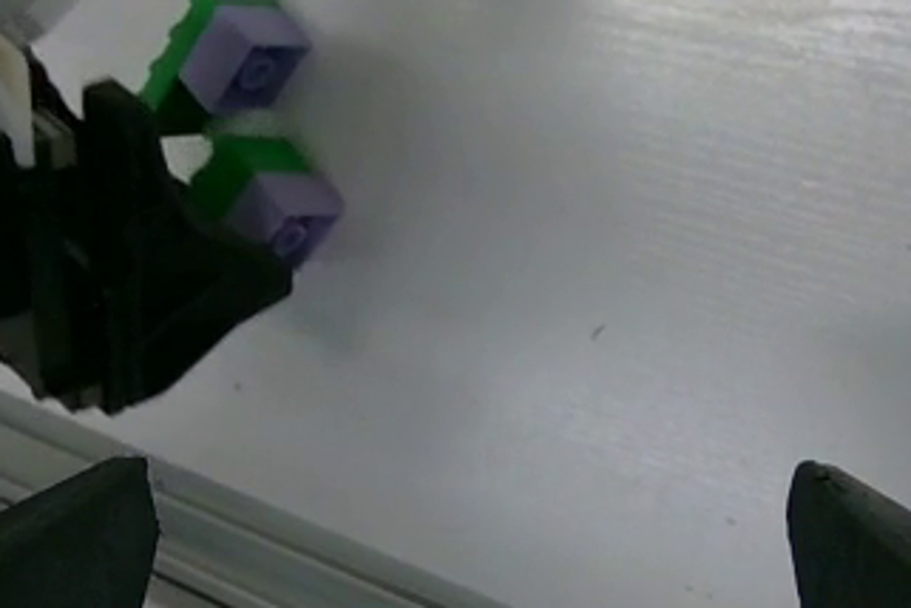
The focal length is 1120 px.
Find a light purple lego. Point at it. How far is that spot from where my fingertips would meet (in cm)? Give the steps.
Where the fingertips would meet: pixel (466, 488), depth ≈ 14.9 cm
Light purple lego: pixel (248, 52), depth ≈ 38.1 cm
Ahead = object depth − fingertip depth = 38.1 − 14.9 = 23.2 cm
Right of the fingertips ≈ -8.4 cm
Down from the fingertips ≈ -11.9 cm
Total distance = √(ahead² + right² + down²) = √(23.2² + (-8.4)² + (-11.9)²) = 27.4 cm
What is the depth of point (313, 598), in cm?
45.3
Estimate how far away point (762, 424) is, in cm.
33.9
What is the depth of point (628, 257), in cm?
34.9
